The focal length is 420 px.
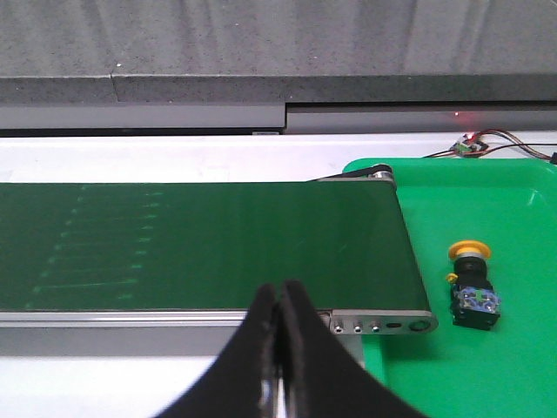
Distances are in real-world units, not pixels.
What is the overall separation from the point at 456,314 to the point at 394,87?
0.981 ft

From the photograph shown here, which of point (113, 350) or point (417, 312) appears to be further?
point (113, 350)

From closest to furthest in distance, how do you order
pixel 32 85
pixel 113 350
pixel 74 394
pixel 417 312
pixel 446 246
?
1. pixel 417 312
2. pixel 74 394
3. pixel 113 350
4. pixel 446 246
5. pixel 32 85

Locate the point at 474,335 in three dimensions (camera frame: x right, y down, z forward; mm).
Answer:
(172, 121, 382)

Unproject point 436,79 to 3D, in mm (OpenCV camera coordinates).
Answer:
(196, -152, 543)

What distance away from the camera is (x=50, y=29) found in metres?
0.66

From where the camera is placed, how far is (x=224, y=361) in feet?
0.25

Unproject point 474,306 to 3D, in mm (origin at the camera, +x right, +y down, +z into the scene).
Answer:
(167, 92, 371)

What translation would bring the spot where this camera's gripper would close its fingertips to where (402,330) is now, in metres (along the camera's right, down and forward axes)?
(0.094, 0.070, 0.219)

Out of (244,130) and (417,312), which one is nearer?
(417,312)

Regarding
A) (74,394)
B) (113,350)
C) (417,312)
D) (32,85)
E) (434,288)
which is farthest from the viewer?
(32,85)

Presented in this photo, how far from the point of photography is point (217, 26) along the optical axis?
0.66 metres

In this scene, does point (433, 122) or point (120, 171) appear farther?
point (433, 122)

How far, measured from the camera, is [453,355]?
0.37 m

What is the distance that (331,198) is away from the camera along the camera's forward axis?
41.7 centimetres

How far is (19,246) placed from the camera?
0.38 m

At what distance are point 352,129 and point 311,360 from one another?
563 mm

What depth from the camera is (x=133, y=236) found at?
1.272 feet

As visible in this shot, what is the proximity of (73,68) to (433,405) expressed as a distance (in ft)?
1.83

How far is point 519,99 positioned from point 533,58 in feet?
0.19

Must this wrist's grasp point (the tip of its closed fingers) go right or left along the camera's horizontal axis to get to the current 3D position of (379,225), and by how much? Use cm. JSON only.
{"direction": "right", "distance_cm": 8.9}

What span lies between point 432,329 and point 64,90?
51.7 cm

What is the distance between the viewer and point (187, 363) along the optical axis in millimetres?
377

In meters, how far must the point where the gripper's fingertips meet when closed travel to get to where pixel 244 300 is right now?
0.23

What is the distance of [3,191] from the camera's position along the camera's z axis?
1.420ft

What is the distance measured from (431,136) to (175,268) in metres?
0.41

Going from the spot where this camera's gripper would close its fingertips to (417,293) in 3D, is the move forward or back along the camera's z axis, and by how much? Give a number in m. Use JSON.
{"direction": "forward", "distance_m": 0.221}
